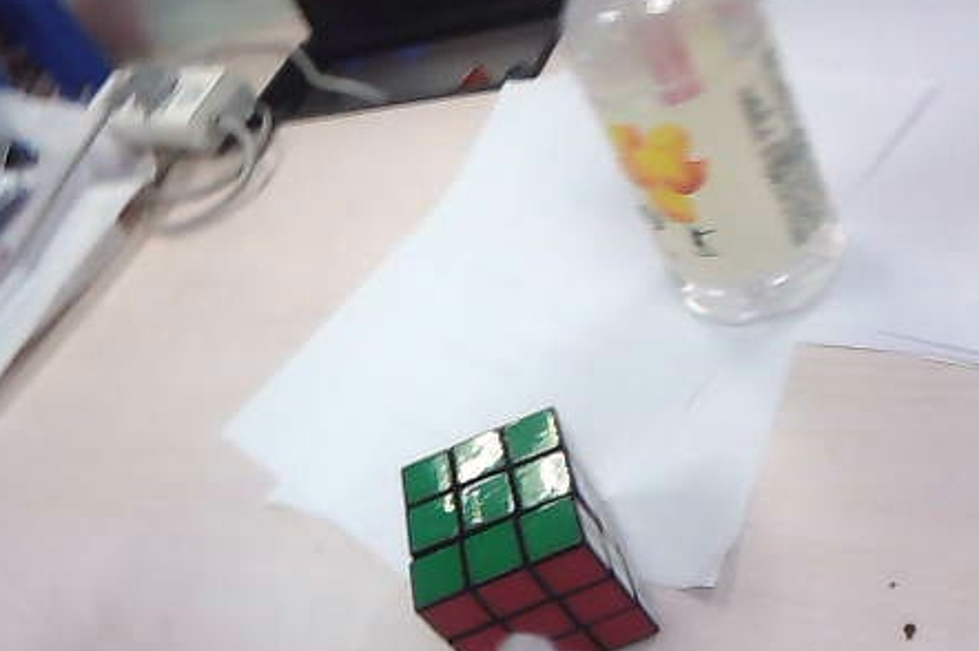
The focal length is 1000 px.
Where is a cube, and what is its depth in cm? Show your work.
Pixel: (517, 554)
Endpoints: (454, 445), (545, 637)
Span in pixels = √((545 − 454)² + (637 − 445)²) = 212 px
True span ≈ 6.7 cm
Distance from the camera = focal length × true span / span in pixels = 1000 × 6.7 / 212 = 31.6 cm
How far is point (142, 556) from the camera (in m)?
0.473
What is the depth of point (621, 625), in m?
0.315
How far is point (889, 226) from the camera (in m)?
0.389
